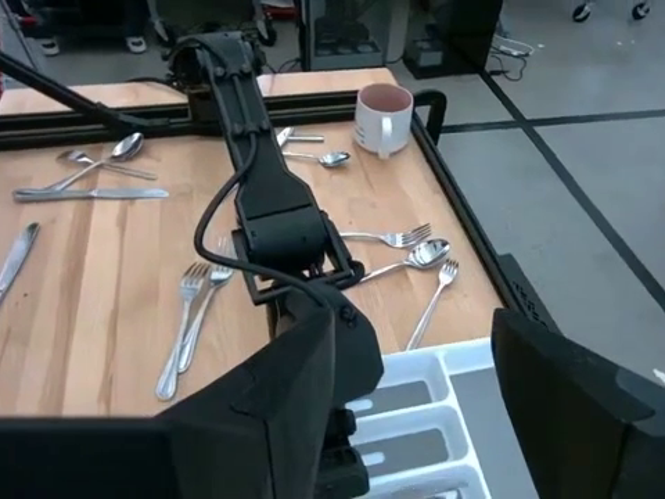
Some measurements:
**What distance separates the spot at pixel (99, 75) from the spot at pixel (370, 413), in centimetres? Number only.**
269.3

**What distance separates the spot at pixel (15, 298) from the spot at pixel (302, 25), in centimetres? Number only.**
218.0

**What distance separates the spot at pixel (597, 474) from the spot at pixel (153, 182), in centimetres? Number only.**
75.3

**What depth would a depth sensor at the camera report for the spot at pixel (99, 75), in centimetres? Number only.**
255.4

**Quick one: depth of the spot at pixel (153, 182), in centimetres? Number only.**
73.0

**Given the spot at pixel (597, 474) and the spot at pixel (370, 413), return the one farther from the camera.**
spot at pixel (370, 413)

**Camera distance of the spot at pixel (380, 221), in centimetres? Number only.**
69.2

